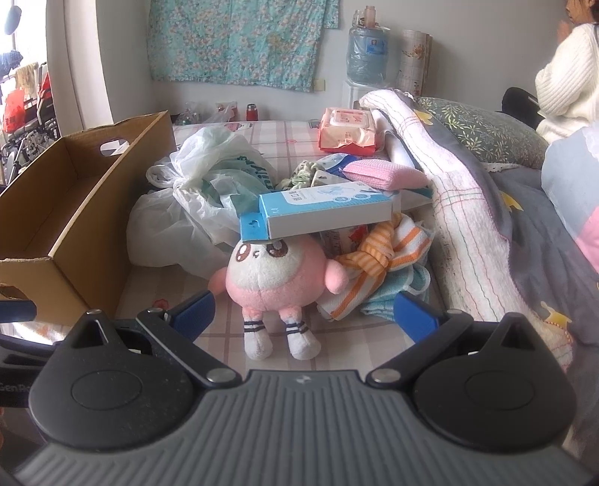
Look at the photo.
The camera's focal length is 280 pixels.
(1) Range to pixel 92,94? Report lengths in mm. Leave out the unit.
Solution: 1337
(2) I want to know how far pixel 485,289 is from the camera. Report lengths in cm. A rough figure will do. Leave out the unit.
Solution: 24
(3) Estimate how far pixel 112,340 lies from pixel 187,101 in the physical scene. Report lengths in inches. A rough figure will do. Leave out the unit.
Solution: 92
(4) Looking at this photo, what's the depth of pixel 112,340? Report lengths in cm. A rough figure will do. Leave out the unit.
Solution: 6
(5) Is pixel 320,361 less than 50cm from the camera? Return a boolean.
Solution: True
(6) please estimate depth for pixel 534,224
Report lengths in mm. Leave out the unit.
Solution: 332
